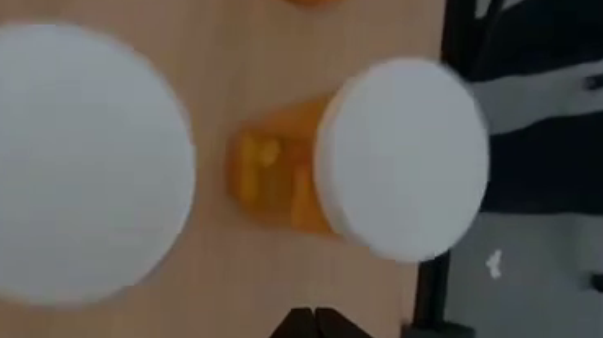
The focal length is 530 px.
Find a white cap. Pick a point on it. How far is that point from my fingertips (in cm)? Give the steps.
Where the fingertips would meet: at (317, 337), depth ≈ 11.0 cm
White cap: at (48, 155), depth ≈ 8.4 cm
Forward = object depth - fingertip depth = 8.4 - 11.0 = -2.6 cm
Right of the fingertips ≈ -4.5 cm
Down from the fingertips ≈ -3.3 cm
Distance = √(forward² + right² + down²) = √((-2.6)² + (-4.5)² + (-3.3)²) = 6.2 cm
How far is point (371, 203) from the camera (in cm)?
11.0
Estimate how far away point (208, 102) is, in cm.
17.5
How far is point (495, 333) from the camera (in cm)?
141.0
